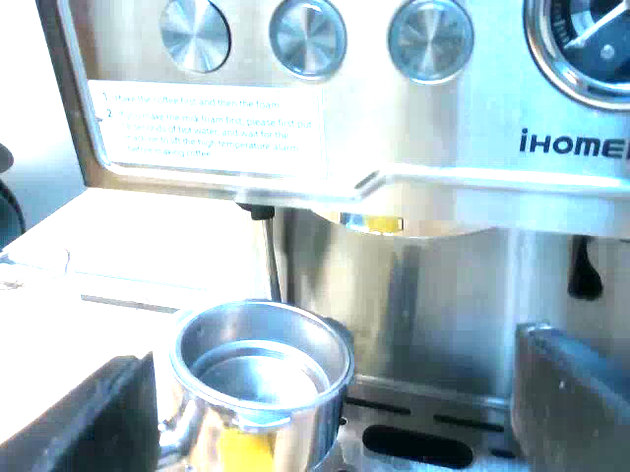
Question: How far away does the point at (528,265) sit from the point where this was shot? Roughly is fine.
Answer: about 29cm

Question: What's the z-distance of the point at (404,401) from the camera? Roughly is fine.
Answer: about 34cm

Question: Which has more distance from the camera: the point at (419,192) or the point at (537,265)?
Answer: the point at (537,265)

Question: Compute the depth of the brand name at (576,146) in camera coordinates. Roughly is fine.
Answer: about 15cm

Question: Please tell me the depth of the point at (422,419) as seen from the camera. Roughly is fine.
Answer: about 33cm

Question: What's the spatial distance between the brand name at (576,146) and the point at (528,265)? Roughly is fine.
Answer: about 15cm

